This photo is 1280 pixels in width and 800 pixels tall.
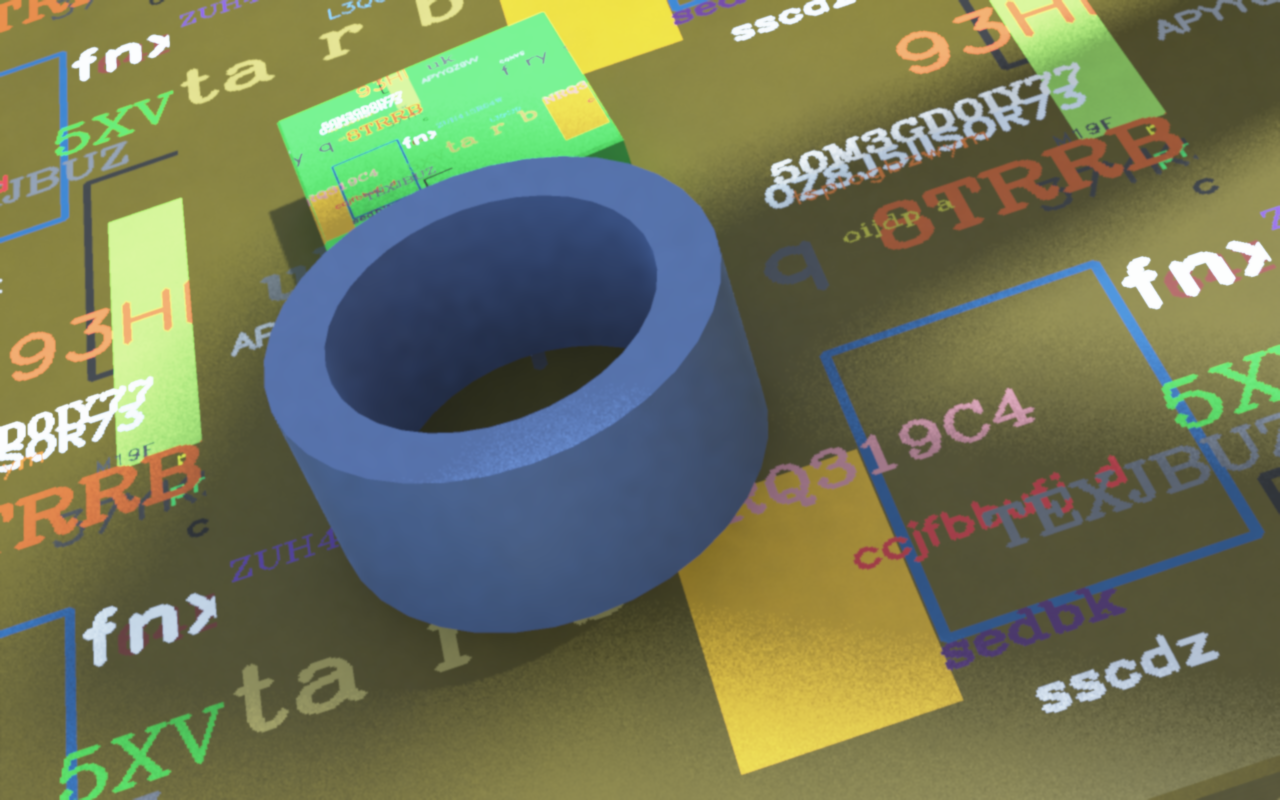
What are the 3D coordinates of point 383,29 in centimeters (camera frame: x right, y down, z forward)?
(-7.8, -11.3, 66.5)

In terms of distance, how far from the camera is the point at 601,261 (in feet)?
1.677

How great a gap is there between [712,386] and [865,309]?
0.235ft

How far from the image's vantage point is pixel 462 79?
0.586 metres

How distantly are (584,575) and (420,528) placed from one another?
0.120 ft

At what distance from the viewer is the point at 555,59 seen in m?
0.581

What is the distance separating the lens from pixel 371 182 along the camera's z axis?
56.2cm

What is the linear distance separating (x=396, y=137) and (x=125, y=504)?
119 mm

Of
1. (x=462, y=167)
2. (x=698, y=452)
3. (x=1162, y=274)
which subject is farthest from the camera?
(x=462, y=167)

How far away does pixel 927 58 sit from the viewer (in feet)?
1.917

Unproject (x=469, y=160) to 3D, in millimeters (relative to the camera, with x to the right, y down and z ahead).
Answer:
(-44, -61, 558)

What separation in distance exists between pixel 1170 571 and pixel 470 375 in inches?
7.12

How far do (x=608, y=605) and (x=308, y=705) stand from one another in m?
0.069

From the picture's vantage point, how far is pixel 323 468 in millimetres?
458

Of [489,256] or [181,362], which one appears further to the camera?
[181,362]

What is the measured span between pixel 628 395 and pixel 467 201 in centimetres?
8.5

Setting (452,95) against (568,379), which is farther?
(452,95)

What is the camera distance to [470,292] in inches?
20.54

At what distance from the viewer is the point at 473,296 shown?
0.523m

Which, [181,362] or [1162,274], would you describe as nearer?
[1162,274]

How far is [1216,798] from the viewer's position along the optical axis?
40.5 cm

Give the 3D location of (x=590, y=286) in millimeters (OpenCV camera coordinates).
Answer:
(-12, -27, 520)

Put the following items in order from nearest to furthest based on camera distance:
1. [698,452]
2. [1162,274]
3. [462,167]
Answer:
1. [698,452]
2. [1162,274]
3. [462,167]
